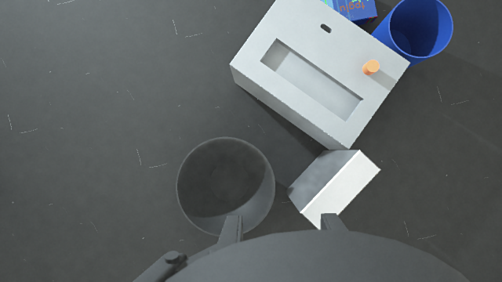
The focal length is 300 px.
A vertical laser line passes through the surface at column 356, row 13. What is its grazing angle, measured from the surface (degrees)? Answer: 90
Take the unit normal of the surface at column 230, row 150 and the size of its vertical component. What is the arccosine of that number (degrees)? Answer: 54
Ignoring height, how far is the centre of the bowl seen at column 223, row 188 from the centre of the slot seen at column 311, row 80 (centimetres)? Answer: 13
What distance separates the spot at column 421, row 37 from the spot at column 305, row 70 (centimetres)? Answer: 15
